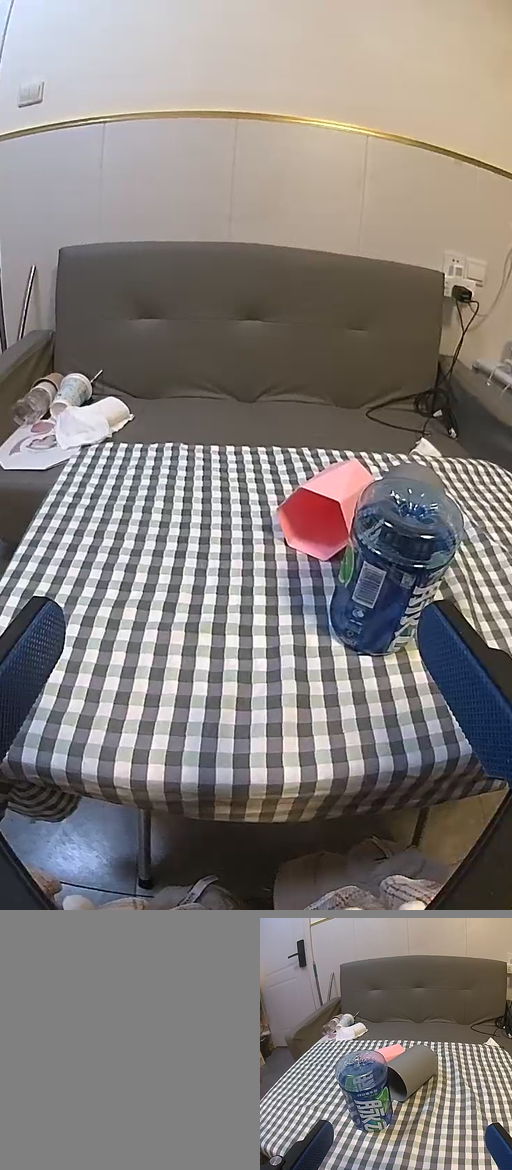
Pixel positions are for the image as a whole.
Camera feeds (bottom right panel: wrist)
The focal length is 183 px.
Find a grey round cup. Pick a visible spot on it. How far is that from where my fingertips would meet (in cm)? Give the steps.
Where the fingertips would meet: at (411, 1120), depth ≈ 12.9 cm
Grey round cup: at (413, 1072), depth ≈ 29.9 cm
Forward = object depth − fingertip depth = 29.9 − 12.9 = 17.0 cm
Right of the fingertips ≈ 0.4 cm
Down from the fingertips ≈ -3.3 cm
Straight-line distance = √(forward² + right² + down²) = √(17.0² + 0.4² + (-3.3)²) = 17.3 cm
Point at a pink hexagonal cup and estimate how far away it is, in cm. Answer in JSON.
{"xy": [391, 1051], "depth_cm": 36.4}
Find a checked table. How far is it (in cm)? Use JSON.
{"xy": [454, 1107], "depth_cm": 30.2}
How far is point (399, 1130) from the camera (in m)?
0.269
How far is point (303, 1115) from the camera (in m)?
0.291
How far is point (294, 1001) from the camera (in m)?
1.395
